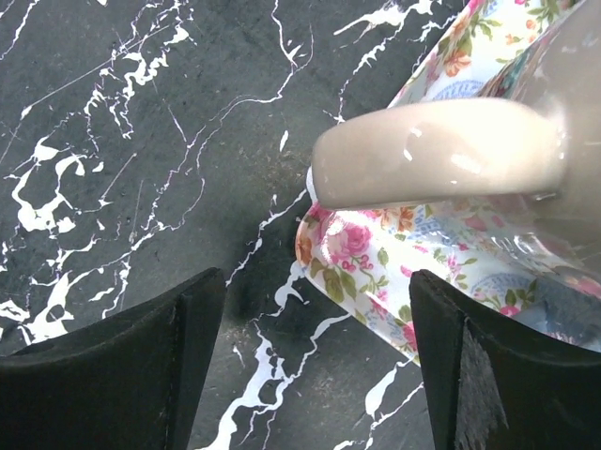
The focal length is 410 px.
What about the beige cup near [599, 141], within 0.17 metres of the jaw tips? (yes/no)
Yes
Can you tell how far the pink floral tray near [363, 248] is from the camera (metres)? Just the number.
0.197
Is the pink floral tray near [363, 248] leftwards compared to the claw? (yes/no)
No
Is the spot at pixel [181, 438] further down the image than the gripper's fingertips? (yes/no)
Yes
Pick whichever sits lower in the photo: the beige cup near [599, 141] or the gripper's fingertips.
The gripper's fingertips
